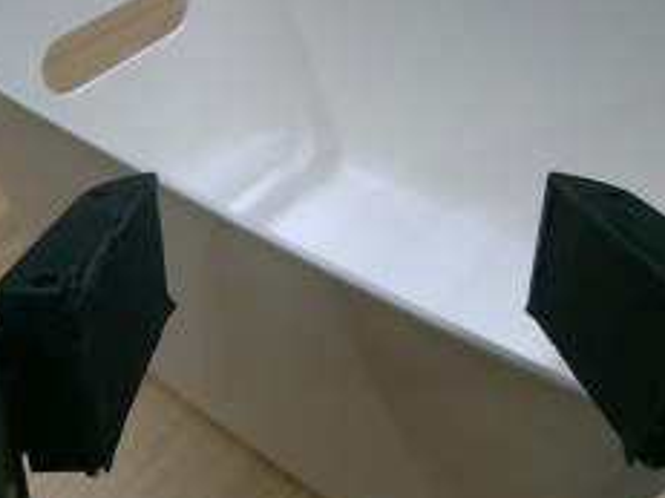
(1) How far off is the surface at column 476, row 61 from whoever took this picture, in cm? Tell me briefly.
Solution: The surface at column 476, row 61 sits 29.6 cm from the camera.
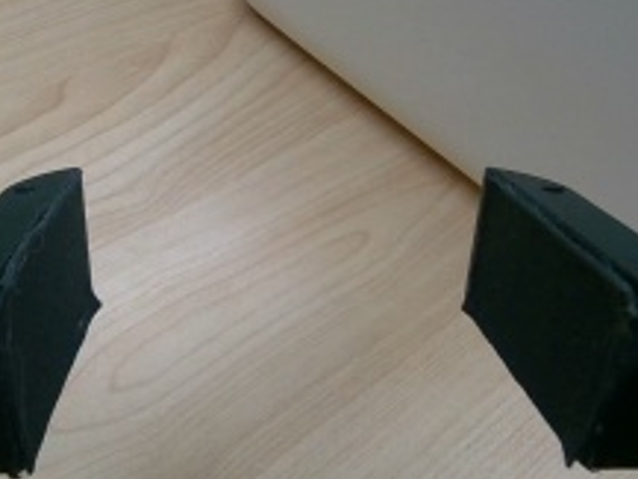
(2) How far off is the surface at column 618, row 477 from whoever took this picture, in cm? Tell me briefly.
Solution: The surface at column 618, row 477 sits 19.9 cm from the camera.
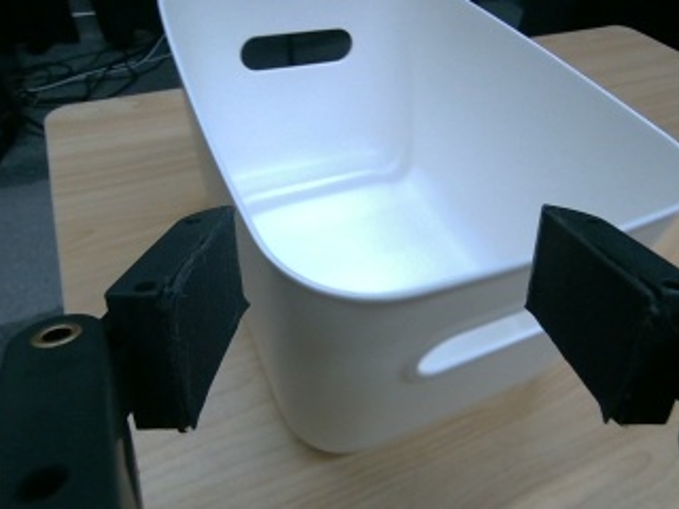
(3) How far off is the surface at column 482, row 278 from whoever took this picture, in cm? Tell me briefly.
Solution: The surface at column 482, row 278 sits 13.6 cm from the camera.
